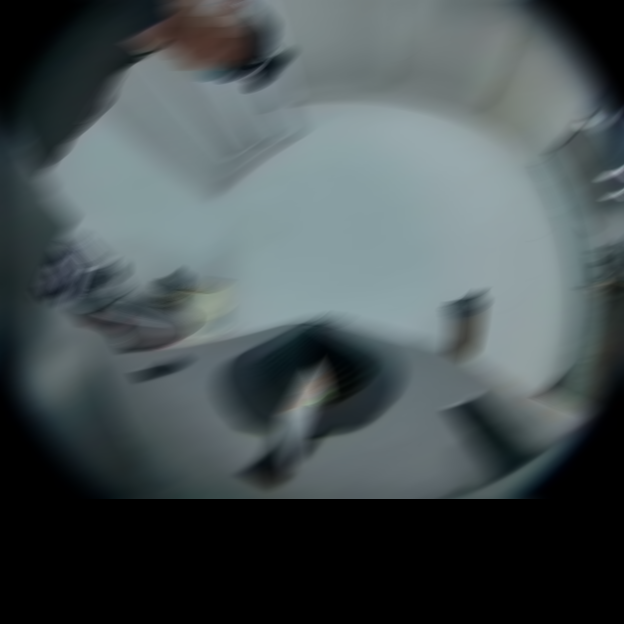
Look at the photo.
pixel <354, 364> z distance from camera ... 6.3cm.
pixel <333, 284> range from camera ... 54.8cm.
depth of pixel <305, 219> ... 63.6cm.
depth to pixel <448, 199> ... 55.3cm.
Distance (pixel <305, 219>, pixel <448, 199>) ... 70.4cm.
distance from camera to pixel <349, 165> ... 68.1cm.
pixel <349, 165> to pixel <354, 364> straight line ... 79.6cm.
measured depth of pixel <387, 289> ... 51.1cm.
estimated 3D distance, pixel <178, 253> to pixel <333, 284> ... 78.9cm.
